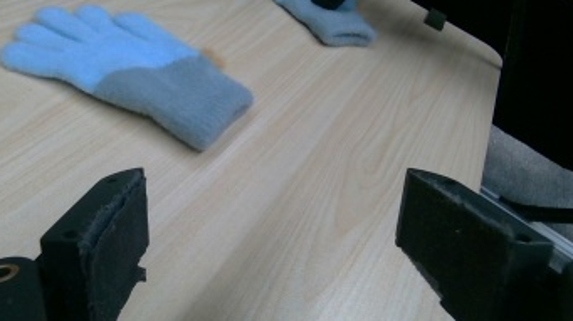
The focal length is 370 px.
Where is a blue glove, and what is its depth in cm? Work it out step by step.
Position in the image: (116, 56)
Opposite edges: (31, 23), (242, 113)
Apparent size = √((242 − 31)² + (113 − 23)²) = 229 px
Actual size ≈ 13.6 cm
Distance from the camera = focal length × actual size ÷ apparent size = 370 × 13.6 ÷ 229 = 22.0 cm
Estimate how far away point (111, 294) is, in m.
0.076
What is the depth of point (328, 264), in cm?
17.4
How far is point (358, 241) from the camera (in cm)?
18.8
